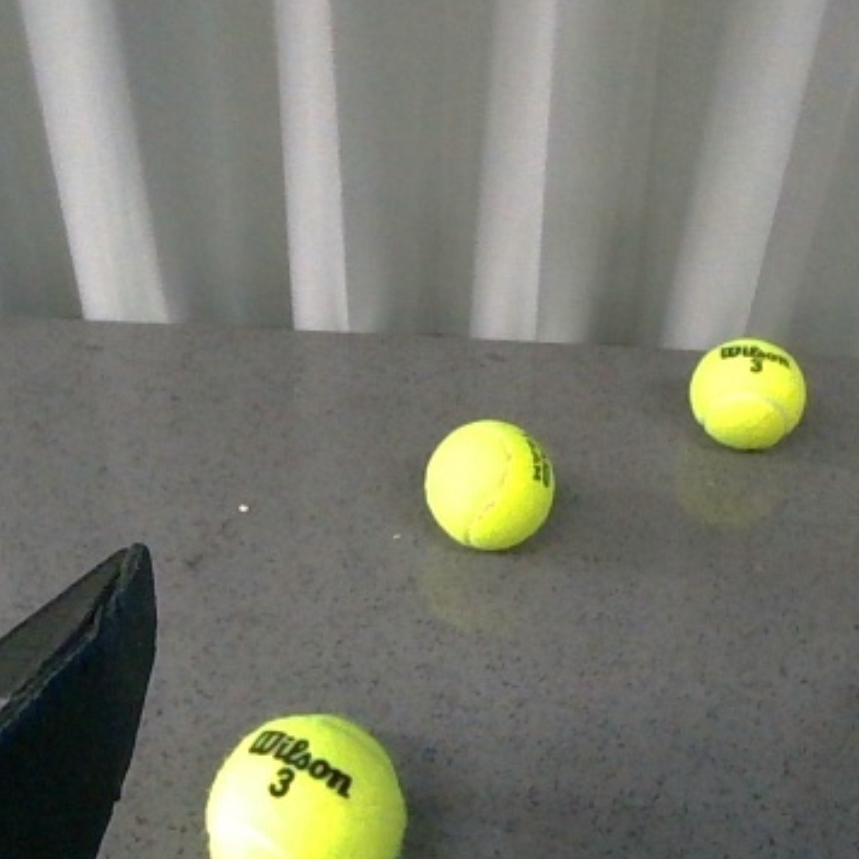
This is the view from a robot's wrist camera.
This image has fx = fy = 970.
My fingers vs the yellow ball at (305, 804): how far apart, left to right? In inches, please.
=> 2.2in to the left.
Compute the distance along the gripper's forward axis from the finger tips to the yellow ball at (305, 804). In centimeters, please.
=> ~12.5cm.
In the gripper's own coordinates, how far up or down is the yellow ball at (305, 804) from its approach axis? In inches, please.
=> 8.1in down.
